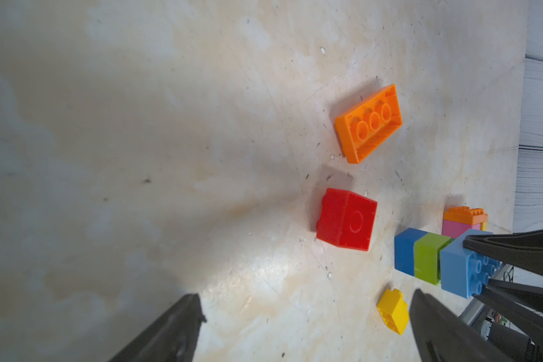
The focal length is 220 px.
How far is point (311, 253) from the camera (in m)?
0.147
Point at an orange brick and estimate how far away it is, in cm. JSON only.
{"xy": [467, 215], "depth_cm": 26.4}
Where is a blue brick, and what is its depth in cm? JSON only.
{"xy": [411, 235], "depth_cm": 20.8}
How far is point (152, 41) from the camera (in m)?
0.088
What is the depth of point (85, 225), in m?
0.079
